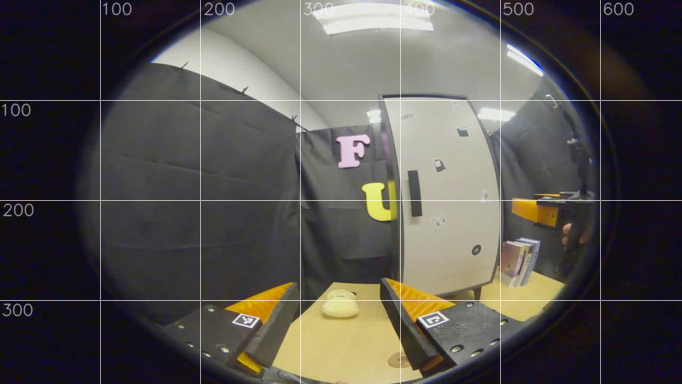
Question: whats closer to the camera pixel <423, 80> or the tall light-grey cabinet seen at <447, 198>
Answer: the tall light-grey cabinet seen at <447, 198>

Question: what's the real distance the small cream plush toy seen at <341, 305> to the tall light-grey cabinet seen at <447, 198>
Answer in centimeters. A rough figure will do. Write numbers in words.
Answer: fifty-seven centimetres

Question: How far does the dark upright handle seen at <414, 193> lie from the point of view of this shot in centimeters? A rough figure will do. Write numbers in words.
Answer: forty-six centimetres

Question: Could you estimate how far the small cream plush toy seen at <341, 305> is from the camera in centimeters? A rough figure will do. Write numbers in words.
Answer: fifty-one centimetres

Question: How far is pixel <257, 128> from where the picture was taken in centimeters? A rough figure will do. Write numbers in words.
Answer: ninety-nine centimetres

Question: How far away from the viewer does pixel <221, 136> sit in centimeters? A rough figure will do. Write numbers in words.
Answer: seventy centimetres

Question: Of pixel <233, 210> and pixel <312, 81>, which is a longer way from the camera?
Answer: pixel <312, 81>

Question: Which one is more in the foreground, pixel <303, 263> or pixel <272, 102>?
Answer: pixel <303, 263>

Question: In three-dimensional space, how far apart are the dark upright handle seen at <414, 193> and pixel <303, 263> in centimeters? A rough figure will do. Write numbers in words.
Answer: ninety-six centimetres

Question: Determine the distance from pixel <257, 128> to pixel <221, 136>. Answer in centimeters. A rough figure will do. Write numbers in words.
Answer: thirty-three centimetres

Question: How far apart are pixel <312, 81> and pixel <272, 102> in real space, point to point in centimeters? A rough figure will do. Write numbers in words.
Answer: ninety-one centimetres

